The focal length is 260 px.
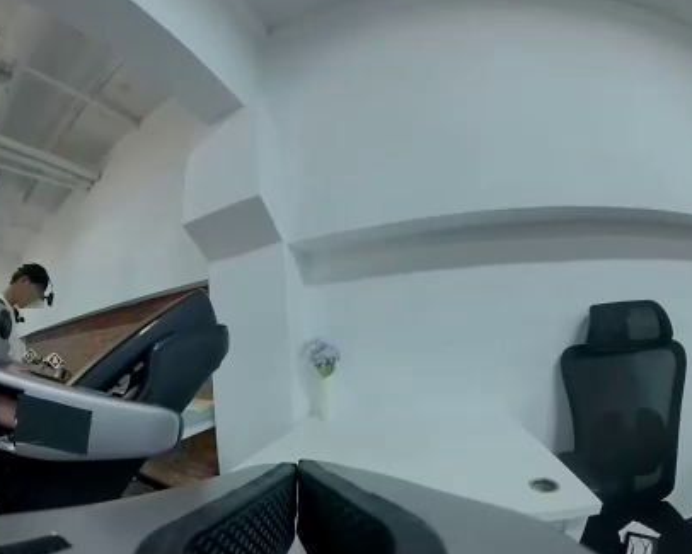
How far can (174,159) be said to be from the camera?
4.869 feet

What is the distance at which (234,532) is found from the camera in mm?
47

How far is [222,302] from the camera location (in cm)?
106.3

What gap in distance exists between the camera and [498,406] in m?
0.857

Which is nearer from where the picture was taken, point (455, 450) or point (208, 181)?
point (455, 450)

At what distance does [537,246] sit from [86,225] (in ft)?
11.070

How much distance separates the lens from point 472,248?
1023 millimetres

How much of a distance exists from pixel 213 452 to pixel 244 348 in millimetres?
708

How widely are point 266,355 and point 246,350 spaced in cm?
10.6

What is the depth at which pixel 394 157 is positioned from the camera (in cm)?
101.0

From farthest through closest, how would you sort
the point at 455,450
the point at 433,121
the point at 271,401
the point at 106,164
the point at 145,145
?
the point at 106,164 → the point at 145,145 → the point at 433,121 → the point at 271,401 → the point at 455,450

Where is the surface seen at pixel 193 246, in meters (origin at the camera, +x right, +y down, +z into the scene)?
(-0.814, -0.196, 1.264)

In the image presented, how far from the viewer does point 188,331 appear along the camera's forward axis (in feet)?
0.454

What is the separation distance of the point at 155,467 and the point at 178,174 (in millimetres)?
1991

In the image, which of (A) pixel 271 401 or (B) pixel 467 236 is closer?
(A) pixel 271 401

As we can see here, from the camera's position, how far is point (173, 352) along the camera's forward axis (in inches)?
4.86

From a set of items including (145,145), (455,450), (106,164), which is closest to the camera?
(455,450)

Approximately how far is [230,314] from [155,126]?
1.872m

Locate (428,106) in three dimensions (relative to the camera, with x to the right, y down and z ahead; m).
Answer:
(0.356, -0.718, 1.025)

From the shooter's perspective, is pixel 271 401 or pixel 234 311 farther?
pixel 234 311

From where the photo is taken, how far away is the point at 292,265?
1.070 meters

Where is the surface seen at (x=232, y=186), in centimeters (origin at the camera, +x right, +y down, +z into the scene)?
(-43.5, -37.5, 96.5)

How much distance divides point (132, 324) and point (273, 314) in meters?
1.424
